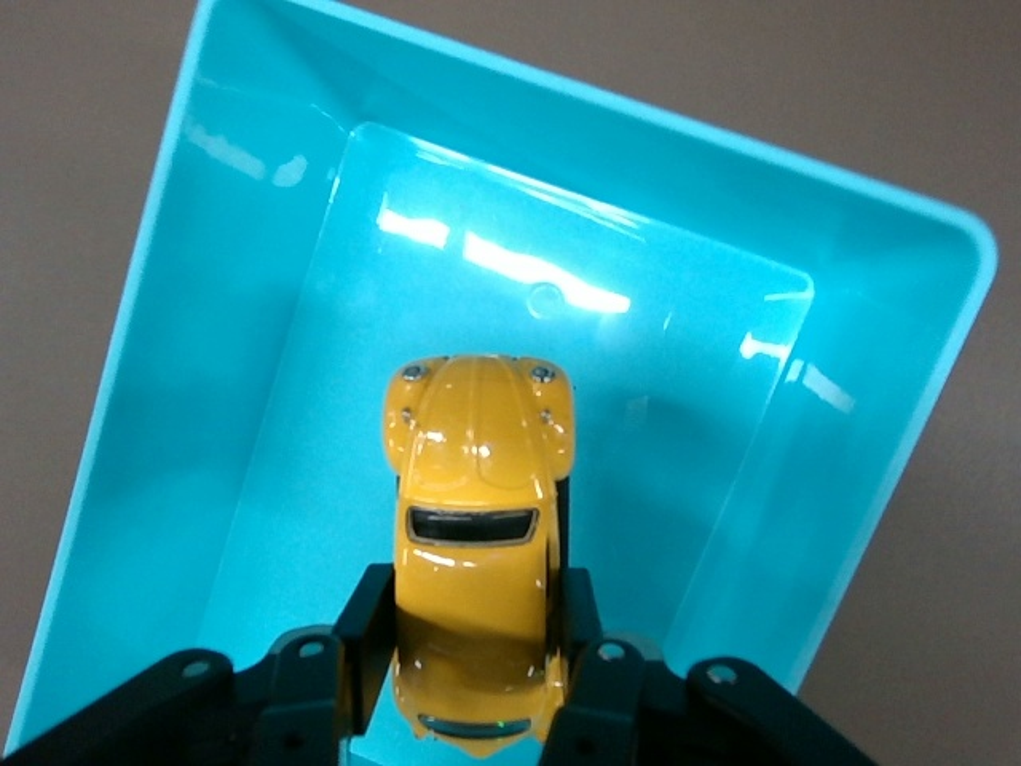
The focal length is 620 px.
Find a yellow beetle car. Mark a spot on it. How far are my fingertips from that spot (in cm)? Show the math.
Where the fingertips would meet: pixel (476, 623), depth: about 16.4 cm
Yellow beetle car: pixel (476, 426), depth: about 14.5 cm
Ahead = object depth - fingertip depth = 14.5 - 16.4 = -1.9 cm
Right of the fingertips: about 0.1 cm
Down from the fingertips: about -5.4 cm
Distance = sqrt(ahead^2 + right^2 + down^2) = sqrt((-1.9)^2 + 0.1^2 + (-5.4)^2) = 5.7 cm
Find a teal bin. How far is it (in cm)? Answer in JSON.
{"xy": [380, 195], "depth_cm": 28.5}
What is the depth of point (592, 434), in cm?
28.5
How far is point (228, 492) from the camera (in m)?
0.298
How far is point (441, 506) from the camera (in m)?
0.142
